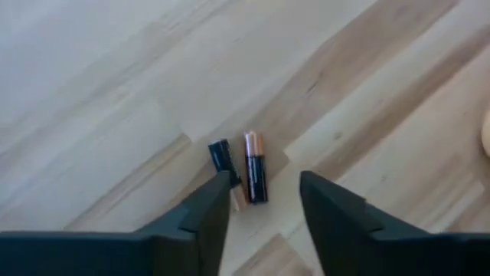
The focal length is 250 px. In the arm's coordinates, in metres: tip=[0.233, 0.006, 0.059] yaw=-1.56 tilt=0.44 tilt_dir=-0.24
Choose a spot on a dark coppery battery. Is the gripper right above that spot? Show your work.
Dark coppery battery: pixel (254, 141)
Where the gripper would land: (251, 174)
Gap right in the picture ≈ 0.003 m
Gap up in the picture ≈ 0.023 m
Picture right, in the arm's axes = (cos(yaw), sin(yaw)) = (cos(-1.56), sin(-1.56)) = (0.011, -1.000)
Picture up, in the arm's axes = (-sin(yaw), cos(yaw)) = (1.000, 0.011)
Move = gap right · picture right + gap up · picture up = 0.003 · (0.011, -1.000) + 0.023 · (1.000, 0.011) = (0.023, -0.003) m
Target = tip + move = (0.233, 0.006) + (0.023, -0.003) = (0.256, 0.003) m
Length of the move = √(0.023² + (-0.003)²) = 0.023 m
Lined up (within 0.02 m)? 0.023 ≥ 0.02, so no
